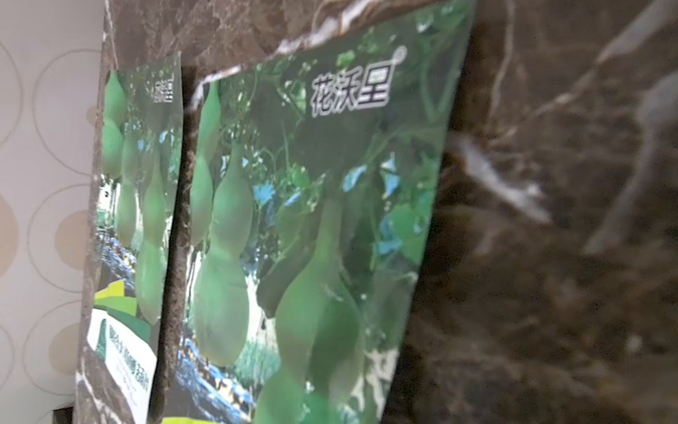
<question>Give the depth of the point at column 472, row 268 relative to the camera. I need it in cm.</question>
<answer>8.4 cm</answer>
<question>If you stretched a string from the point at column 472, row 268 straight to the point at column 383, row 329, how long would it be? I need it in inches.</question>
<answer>0.8 in</answer>
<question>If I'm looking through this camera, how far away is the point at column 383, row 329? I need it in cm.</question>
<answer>8.8 cm</answer>
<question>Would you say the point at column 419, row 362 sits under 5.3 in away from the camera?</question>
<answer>Yes</answer>
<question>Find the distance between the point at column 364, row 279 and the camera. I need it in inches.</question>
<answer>3.6 in</answer>
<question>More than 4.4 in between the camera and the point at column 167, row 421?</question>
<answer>Yes</answer>
